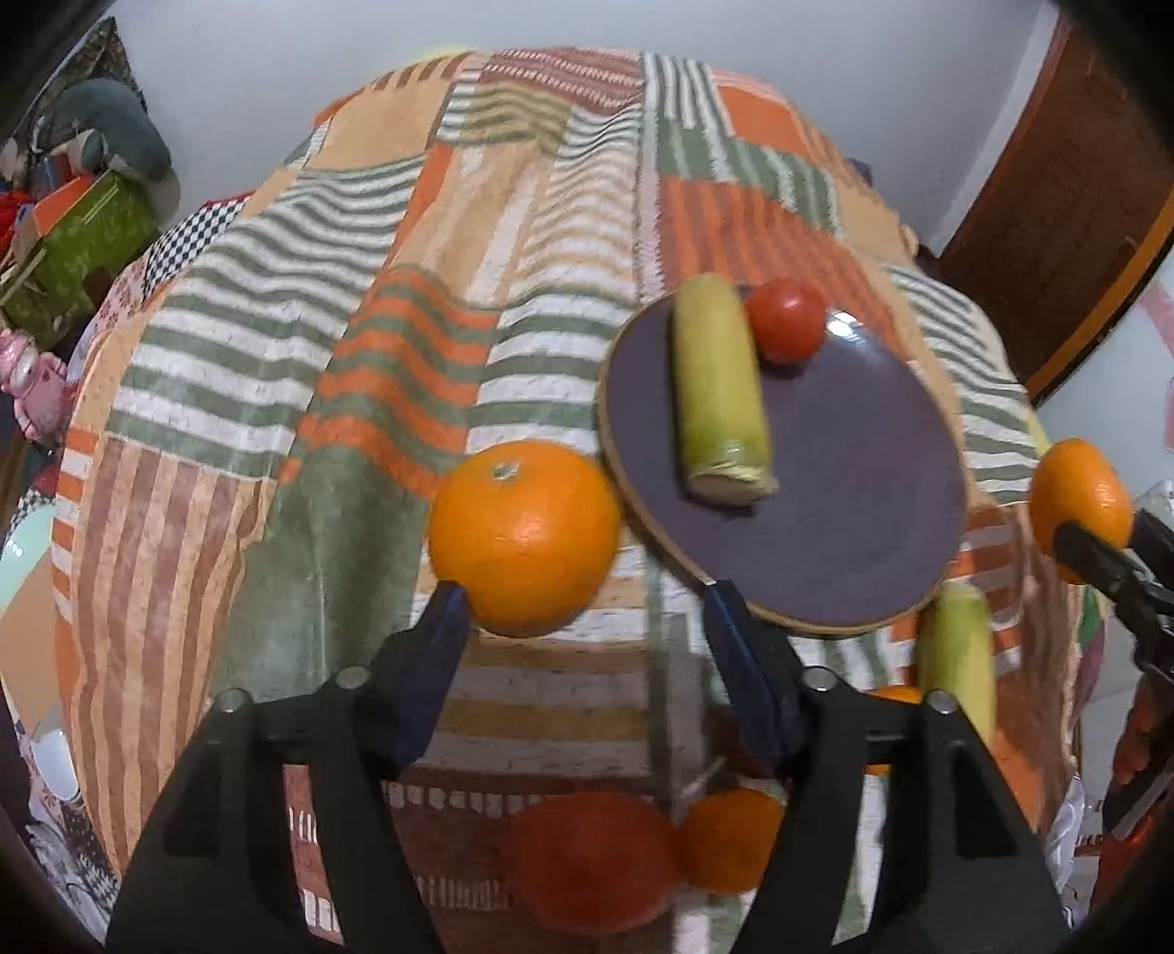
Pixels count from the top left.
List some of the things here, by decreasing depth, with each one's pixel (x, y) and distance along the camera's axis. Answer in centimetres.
- red tomato: [786, 315]; 19.3 cm
- dark purple plate: [865, 519]; 17.8 cm
- yellow green corn cob: [725, 450]; 15.3 cm
- large orange fruit: [530, 530]; 11.8 cm

